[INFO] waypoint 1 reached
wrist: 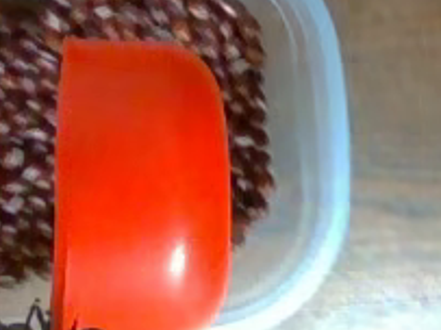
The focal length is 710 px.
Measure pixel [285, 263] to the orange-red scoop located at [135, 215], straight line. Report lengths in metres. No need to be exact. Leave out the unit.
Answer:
0.10
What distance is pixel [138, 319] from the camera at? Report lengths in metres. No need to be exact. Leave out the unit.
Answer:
0.12
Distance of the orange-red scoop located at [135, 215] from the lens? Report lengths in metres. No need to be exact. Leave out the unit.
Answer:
0.11
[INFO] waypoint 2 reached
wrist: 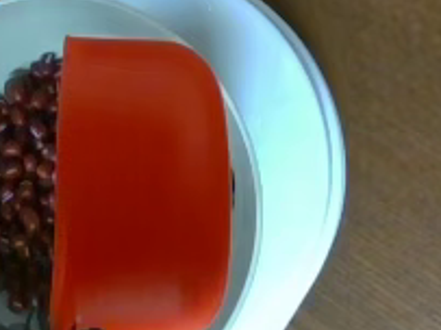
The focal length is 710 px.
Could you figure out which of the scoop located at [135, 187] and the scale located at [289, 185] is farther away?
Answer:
scale
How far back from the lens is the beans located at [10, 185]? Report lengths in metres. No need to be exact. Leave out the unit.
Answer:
0.23
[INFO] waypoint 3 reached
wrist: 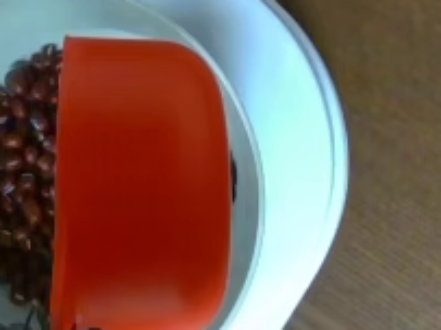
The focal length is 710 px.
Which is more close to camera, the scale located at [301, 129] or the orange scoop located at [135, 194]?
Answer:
orange scoop
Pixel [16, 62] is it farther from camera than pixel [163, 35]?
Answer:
yes
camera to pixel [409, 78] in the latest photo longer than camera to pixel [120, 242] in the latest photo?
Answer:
yes
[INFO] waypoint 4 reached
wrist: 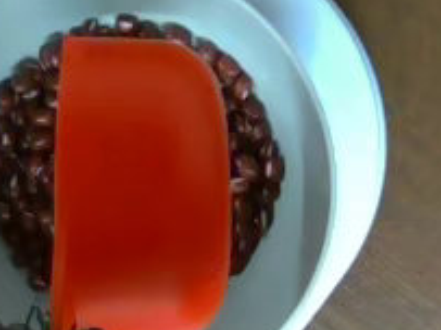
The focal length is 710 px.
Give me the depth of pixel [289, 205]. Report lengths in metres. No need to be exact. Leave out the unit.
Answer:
0.20
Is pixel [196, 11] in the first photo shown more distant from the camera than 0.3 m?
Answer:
no
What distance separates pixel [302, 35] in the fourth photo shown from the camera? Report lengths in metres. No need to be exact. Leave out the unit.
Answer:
0.22
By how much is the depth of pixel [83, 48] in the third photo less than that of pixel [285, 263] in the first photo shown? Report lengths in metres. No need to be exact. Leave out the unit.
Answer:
0.09
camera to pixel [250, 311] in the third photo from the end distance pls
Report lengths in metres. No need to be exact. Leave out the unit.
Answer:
0.24
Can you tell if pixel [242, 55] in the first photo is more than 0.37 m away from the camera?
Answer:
no
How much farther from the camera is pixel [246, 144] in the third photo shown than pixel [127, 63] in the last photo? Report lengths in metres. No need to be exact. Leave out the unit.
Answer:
0.06
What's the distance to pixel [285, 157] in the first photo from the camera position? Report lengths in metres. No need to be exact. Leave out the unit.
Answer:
0.21
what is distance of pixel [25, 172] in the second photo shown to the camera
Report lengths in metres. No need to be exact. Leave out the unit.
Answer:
0.23
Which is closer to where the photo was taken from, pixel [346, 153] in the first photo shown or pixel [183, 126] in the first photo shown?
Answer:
pixel [183, 126] in the first photo shown
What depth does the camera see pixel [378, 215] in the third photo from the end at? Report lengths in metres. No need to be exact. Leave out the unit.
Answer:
0.27
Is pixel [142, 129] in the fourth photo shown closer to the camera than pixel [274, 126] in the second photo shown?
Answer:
yes
